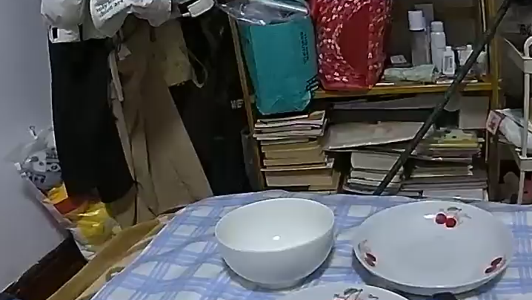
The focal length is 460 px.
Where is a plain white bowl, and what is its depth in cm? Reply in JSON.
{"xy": [277, 252], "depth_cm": 45.3}
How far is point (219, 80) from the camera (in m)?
1.34
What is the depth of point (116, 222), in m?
1.28
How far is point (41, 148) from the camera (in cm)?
122.8
